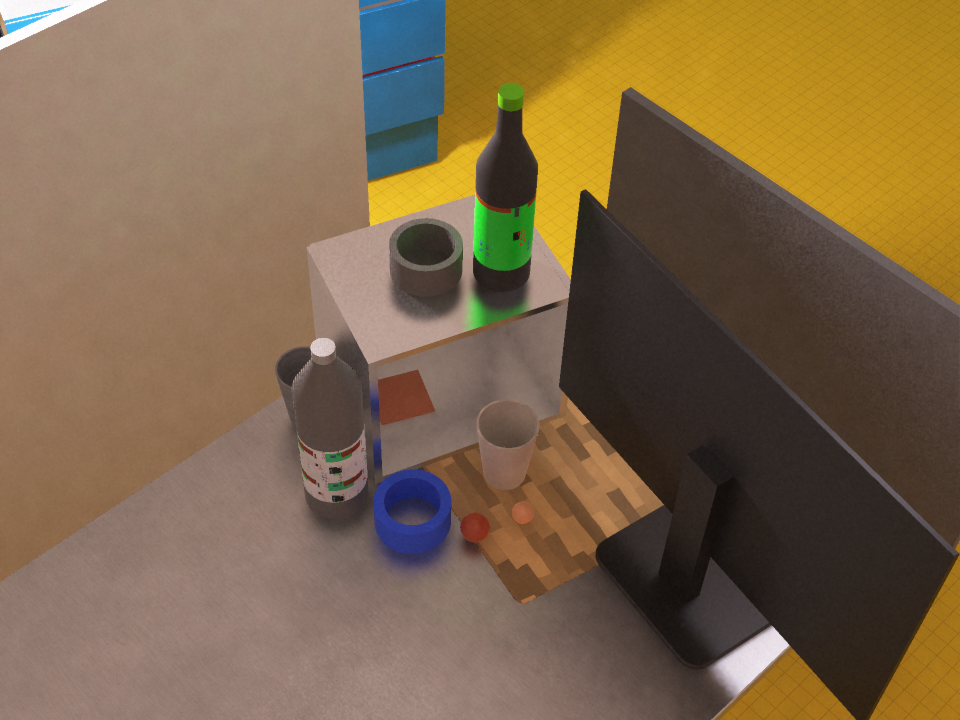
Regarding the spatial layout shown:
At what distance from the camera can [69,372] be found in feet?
7.187

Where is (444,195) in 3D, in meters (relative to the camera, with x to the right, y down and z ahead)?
(-0.081, -0.376, 3.180)

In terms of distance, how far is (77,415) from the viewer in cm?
226.6

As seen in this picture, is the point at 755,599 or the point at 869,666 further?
the point at 755,599

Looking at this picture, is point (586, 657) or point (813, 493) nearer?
point (813, 493)

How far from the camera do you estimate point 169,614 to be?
5.893 feet

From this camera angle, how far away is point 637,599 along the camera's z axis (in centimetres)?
181.4

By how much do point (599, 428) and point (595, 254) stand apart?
294 millimetres

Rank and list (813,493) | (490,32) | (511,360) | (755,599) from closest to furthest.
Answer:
(813,493), (755,599), (511,360), (490,32)

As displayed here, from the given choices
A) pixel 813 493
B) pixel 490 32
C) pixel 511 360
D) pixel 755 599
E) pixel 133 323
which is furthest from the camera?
pixel 490 32

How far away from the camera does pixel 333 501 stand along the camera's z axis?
1.863 m

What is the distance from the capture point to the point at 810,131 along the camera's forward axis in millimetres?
3355

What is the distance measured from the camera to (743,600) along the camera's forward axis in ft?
5.963

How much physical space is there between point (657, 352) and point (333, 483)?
1.562 feet

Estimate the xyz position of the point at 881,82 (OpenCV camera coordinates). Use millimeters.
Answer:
(1006, -695, 3481)

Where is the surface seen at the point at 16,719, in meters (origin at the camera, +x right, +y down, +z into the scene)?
(-0.567, 0.439, 1.699)

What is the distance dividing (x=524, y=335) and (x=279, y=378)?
0.369 m

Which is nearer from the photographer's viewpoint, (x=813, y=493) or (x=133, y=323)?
(x=813, y=493)

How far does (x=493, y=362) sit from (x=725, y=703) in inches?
23.94

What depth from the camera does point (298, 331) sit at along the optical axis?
2.567 meters

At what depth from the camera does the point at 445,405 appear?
79.09 inches

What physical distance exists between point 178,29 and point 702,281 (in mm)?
943

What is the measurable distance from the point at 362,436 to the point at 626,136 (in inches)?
30.28
